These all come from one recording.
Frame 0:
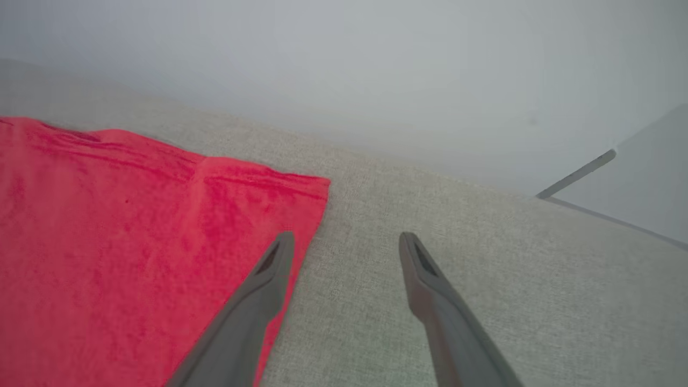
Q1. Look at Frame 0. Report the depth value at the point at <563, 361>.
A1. 16.9 cm

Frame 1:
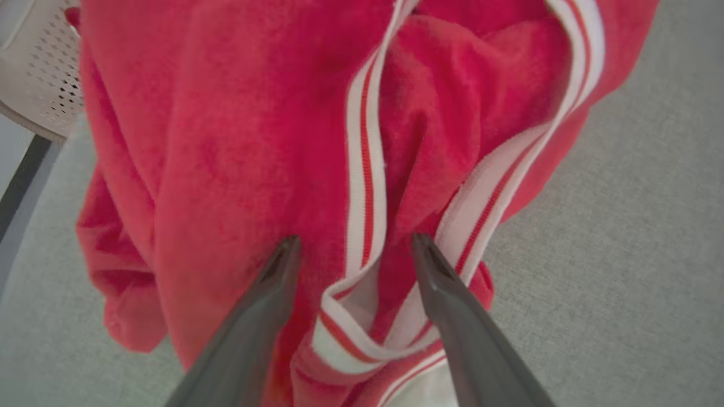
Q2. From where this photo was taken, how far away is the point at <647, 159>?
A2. 14.0 cm

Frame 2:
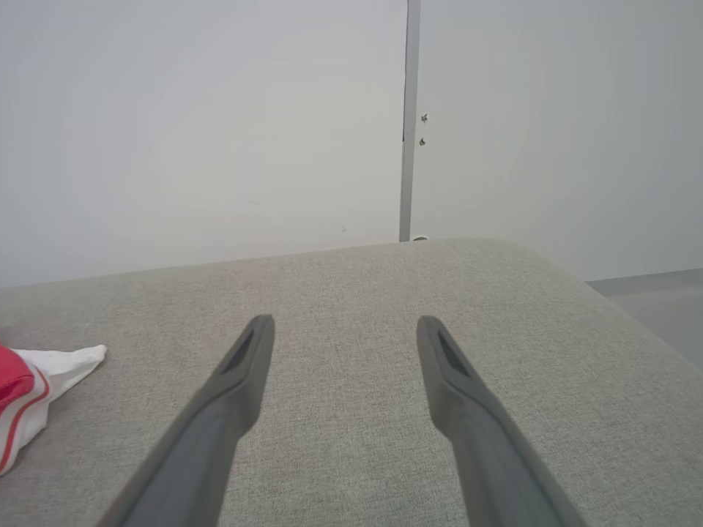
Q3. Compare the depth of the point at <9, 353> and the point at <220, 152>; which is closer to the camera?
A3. The point at <9, 353>

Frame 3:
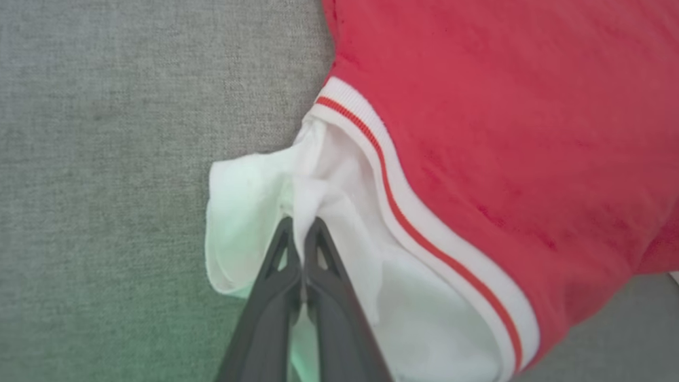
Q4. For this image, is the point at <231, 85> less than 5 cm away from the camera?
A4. No

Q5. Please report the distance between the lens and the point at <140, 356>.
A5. 10.3 cm

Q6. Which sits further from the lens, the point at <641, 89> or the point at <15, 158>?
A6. The point at <641, 89>

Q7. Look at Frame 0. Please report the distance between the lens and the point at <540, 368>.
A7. 16.7 cm

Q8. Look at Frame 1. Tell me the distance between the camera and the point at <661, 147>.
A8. 14.2 cm

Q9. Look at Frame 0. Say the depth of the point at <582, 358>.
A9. 17.1 cm

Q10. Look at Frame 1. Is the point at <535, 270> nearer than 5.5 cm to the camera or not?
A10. No

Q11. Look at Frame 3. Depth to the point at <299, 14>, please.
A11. 13.0 cm

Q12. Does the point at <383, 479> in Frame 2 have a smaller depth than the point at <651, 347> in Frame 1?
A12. No

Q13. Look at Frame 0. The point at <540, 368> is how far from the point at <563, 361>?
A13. 1.8 cm

